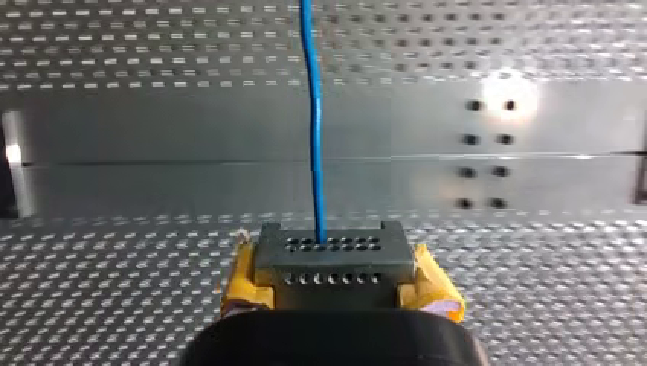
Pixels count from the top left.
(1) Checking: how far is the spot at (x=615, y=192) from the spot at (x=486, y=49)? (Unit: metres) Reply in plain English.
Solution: About 0.182m, straight-line.
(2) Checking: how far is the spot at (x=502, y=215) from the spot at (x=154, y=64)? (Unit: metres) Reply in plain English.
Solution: About 0.343m, straight-line.
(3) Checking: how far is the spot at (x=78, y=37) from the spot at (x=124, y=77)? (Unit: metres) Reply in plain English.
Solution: About 0.049m, straight-line.
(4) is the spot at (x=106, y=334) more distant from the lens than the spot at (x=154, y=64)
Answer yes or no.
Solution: Yes.
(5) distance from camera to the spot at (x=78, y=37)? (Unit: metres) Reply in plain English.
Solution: The camera is 0.396m from the spot at (x=78, y=37).
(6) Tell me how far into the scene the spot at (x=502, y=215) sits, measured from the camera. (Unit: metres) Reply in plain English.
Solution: Approximately 0.433m.
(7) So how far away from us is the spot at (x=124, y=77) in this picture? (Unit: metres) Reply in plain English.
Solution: Maybe 0.404m.
